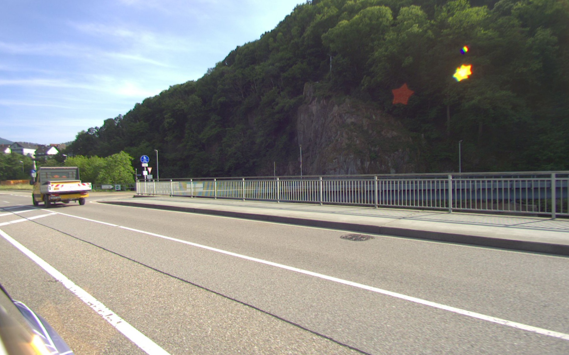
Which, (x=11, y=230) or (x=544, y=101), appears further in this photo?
(x=544, y=101)

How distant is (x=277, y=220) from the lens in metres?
9.95

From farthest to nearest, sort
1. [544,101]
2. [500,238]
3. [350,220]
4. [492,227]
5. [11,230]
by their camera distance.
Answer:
[544,101] → [11,230] → [350,220] → [492,227] → [500,238]

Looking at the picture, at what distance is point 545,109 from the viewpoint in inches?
2166

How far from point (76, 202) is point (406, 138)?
6044cm

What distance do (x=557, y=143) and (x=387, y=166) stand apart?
2674cm

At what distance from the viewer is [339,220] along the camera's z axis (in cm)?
868

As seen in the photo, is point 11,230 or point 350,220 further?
point 11,230

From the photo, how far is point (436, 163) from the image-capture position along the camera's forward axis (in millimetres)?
62344

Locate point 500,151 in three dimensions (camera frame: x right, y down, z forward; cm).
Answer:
(4146, -480, 5850)

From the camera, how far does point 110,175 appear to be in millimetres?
53506

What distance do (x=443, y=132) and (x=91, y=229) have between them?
73568mm

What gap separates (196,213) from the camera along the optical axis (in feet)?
42.5

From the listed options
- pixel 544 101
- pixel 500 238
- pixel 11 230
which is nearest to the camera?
pixel 500 238

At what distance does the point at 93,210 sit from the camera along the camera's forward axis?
1575 centimetres

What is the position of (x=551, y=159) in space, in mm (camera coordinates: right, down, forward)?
(43961, -2860, 50147)

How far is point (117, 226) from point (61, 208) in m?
10.8

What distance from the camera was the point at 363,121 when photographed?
69.9m

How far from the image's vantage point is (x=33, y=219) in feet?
41.9

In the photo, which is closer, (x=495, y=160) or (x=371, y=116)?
(x=495, y=160)

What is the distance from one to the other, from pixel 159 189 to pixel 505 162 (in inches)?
2348

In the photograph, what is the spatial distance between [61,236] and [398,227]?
903cm

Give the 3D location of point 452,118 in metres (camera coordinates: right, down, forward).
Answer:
(34.36, -11.66, 62.09)
